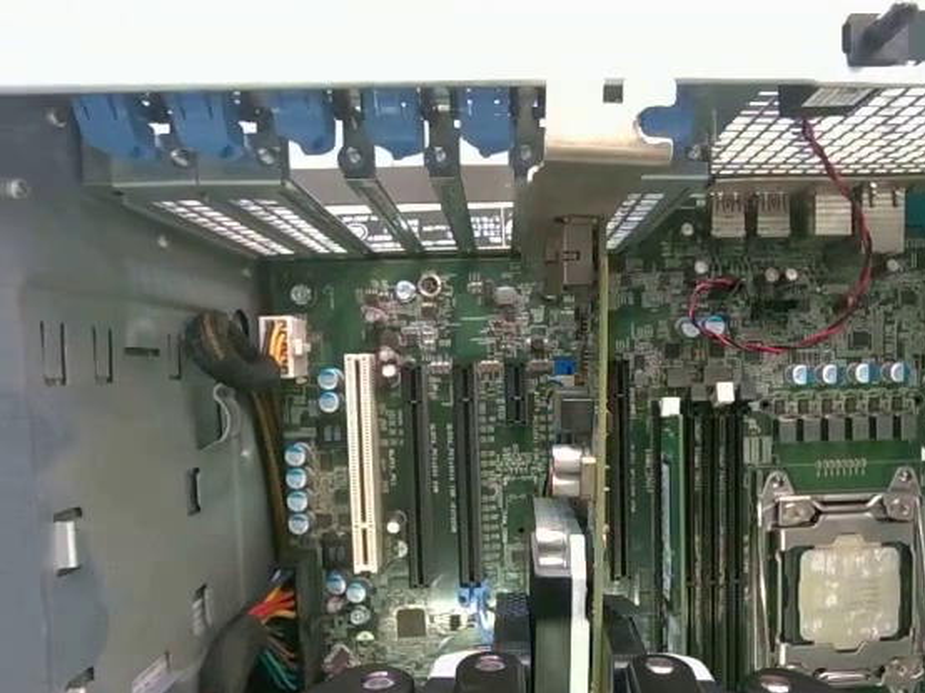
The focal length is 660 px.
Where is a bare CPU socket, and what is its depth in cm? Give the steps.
Location: (847, 583)
Opposite edges: (849, 535), (849, 650)
Apparent size = 650 − 535 = 115 px
True size ≈ 4.9 cm
Depth = focal length × true size / apparent size = 660 × 4.9 / 115 = 28.1 cm
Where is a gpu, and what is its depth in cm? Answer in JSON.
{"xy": [560, 601], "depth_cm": 12.8}
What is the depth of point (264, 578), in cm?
25.9
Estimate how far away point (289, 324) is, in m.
0.242
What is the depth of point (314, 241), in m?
0.229
